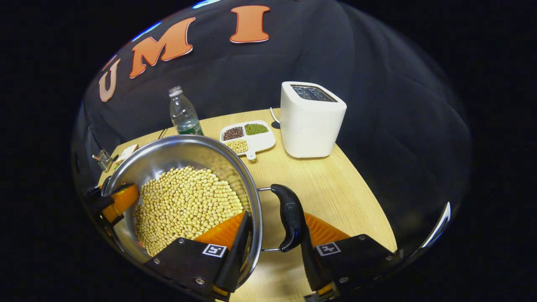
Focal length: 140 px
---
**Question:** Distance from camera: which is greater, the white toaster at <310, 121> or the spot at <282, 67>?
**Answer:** The spot at <282, 67>.

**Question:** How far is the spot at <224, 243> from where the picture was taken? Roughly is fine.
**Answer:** 7 cm.

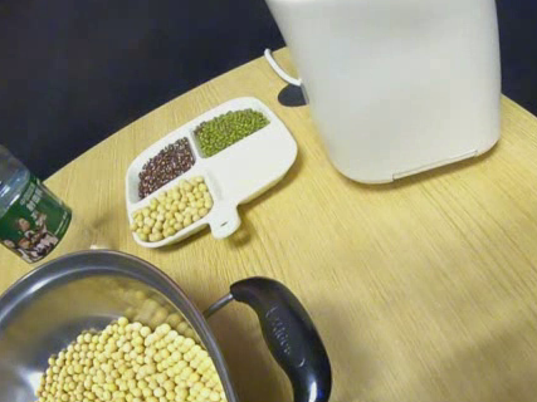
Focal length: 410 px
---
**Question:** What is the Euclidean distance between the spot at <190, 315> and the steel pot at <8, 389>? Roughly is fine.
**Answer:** 23 cm.

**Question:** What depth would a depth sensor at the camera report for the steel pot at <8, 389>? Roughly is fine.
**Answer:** 25 cm.

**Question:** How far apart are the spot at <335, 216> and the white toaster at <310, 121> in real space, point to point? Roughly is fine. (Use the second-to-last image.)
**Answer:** 23 cm.

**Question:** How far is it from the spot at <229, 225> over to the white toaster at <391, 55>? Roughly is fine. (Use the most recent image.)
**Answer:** 17 cm.

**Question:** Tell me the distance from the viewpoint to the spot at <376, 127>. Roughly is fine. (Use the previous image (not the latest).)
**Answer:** 47 cm.

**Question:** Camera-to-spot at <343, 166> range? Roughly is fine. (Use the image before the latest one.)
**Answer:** 32 cm.

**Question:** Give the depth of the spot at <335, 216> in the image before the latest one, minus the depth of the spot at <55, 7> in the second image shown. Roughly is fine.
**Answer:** -24 cm.

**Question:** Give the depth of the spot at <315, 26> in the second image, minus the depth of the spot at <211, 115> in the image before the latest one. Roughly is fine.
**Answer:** -41 cm.

